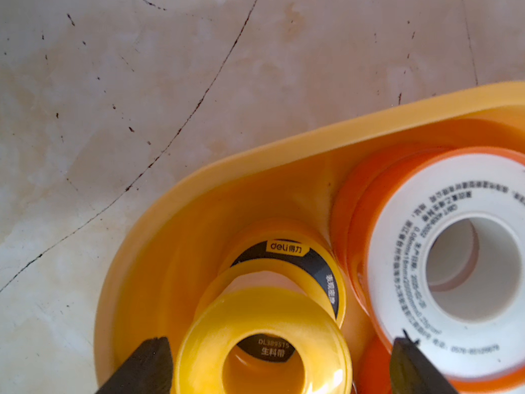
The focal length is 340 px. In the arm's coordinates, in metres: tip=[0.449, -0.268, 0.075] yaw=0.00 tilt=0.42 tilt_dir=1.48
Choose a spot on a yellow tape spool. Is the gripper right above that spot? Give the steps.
Yellow tape spool: pixel (209, 381)
Going straight down, the gripper lands at: (271, 344)
Offset right in the picture ≈ -0.019 m
Offset up in the picture ≈ -0.010 m
Picture right, in the arm's axes = (cos(yaw), sin(yaw)) = (cos(0.00), sin(0.00)) = (1.000, 0.000)
Picture up, in the arm's axes = (-sin(yaw), cos(yaw)) = (0.000, 1.000)
Move = offset right × picture right + offset up × picture up = -0.019 × (1.000, 0.000) + (-0.010) × (0.000, 1.000) = (-0.019, -0.010) m
Target = tip + move = (0.449, -0.268) + (-0.019, -0.010) = (0.430, -0.278) m
Distance to move = √((-0.019)² + (-0.010)²) = 0.021 m
Lined up (within 0.02 m)? 0.021 ≥ 0.02, so no
